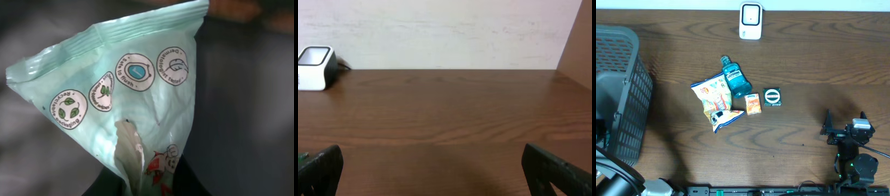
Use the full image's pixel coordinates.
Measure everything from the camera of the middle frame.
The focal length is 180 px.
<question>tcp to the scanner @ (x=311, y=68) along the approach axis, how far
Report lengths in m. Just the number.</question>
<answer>0.337</answer>
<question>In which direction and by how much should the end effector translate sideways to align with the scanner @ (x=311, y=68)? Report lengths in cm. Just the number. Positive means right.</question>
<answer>-28.6</answer>
